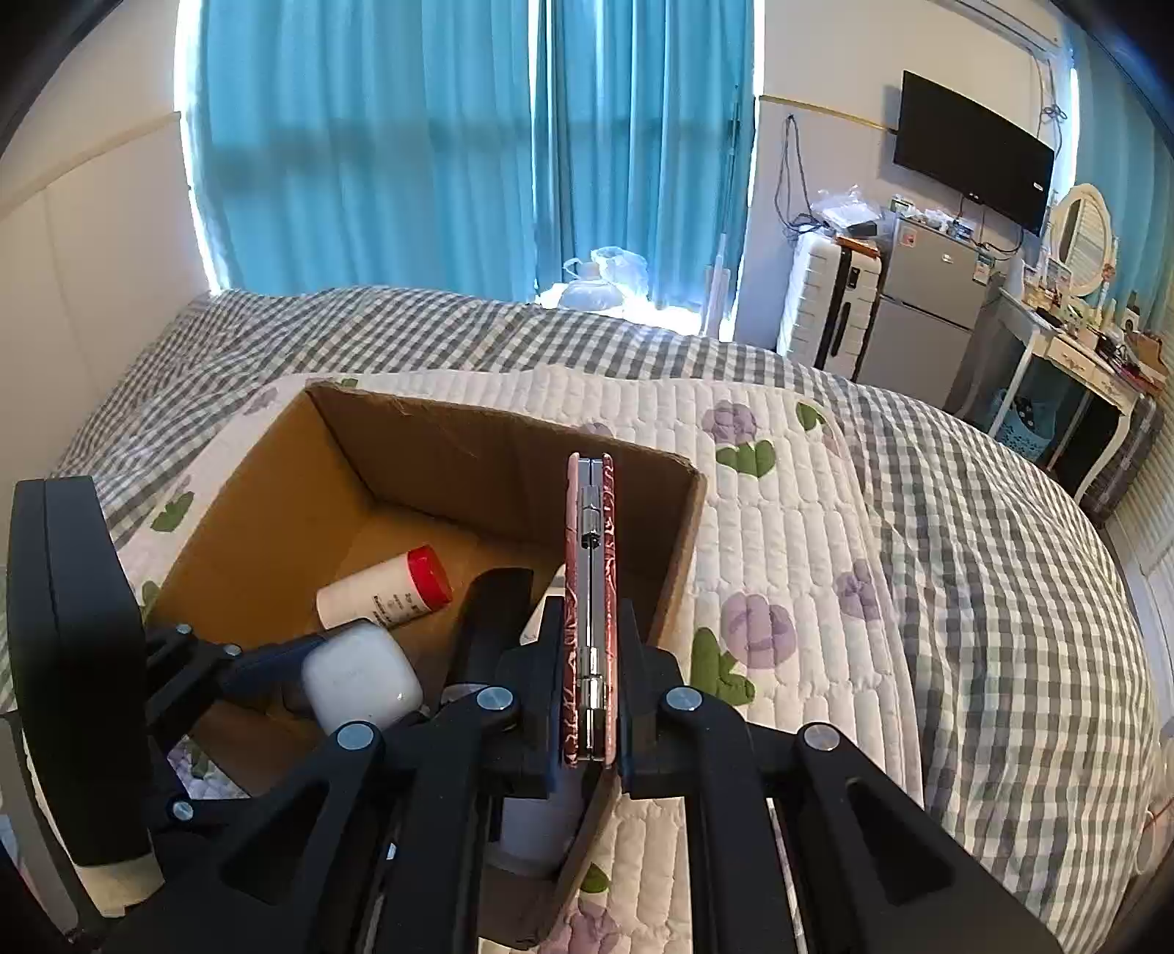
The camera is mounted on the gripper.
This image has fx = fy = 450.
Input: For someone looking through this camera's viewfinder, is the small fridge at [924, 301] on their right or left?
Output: right
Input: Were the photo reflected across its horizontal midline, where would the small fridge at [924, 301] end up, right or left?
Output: right
